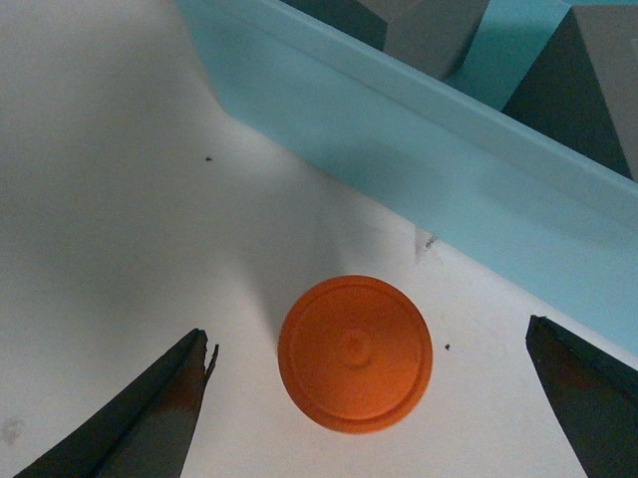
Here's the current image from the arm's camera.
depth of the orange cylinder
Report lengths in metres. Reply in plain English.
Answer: The scene depth at the orange cylinder is 0.116 m.
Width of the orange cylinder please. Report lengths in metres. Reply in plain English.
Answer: The real width of the orange cylinder is roughly 0.045 m.
